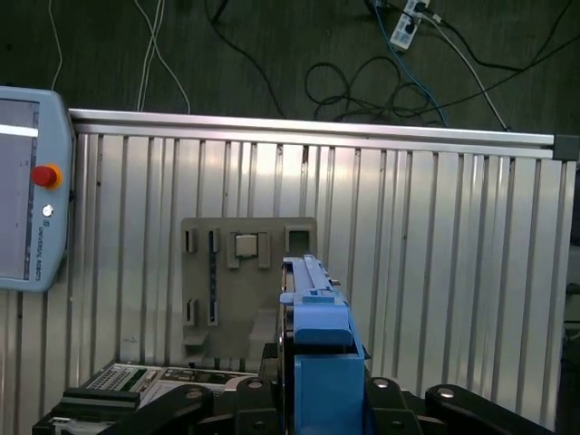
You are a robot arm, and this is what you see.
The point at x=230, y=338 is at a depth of 22.0 inches.
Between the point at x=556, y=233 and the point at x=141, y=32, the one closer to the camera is the point at x=556, y=233.
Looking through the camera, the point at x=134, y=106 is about 55.1 inches away.
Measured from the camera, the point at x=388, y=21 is 53.3 inches away.
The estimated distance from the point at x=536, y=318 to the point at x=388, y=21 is 47.7 inches.
